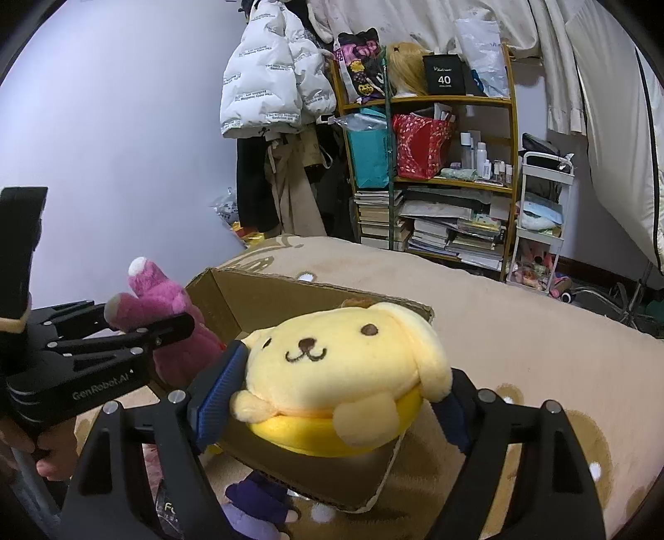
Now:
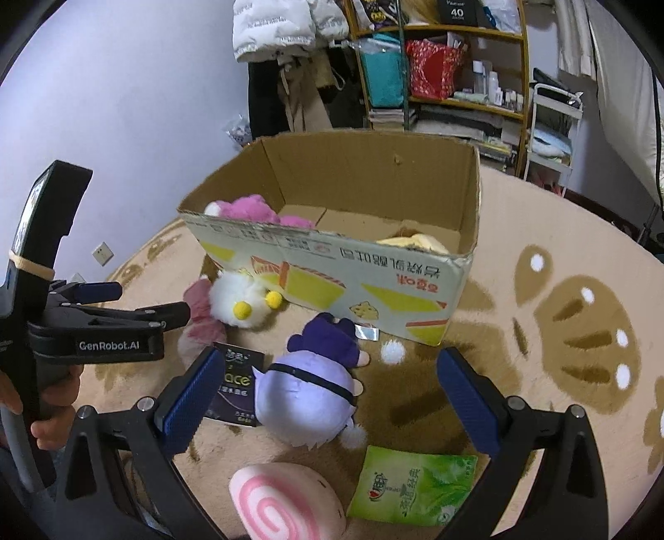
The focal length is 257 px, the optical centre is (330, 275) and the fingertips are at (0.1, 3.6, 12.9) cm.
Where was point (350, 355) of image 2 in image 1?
[277, 514]
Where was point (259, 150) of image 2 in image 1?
[209, 279]
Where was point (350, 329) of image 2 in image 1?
[280, 491]
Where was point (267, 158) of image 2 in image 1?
[216, 285]
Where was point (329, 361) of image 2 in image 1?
[256, 520]
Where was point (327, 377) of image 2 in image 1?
[252, 534]
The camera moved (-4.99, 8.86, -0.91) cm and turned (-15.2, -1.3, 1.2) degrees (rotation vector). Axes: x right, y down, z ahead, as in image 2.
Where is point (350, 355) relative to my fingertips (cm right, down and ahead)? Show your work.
Match in image 1: (277, 514)
Lens distortion: too large to triangulate
Depth ≈ 18.8 cm
Right of the camera ≈ 1.5 cm
Down from the camera ≈ 6.0 cm
From the fingertips = (right, down, depth) - fingertips = (1.5, 6.0, 18.8) - (0.1, 3.6, 12.9) = (1.4, 2.4, 5.9) cm
Would the fingertips close on that exact spot? no
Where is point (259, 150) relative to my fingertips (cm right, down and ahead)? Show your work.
Match in image 1: (209, 279)
Lens distortion: too large to triangulate
Depth ≈ 27.8 cm
Right of the camera ≈ -8.6 cm
Down from the camera ≈ -15.2 cm
From the fingertips = (right, down, depth) - fingertips = (-8.6, -15.2, 27.8) - (0.1, 3.6, 12.9) = (-8.7, -18.8, 14.9) cm
Would the fingertips close on that exact spot? no
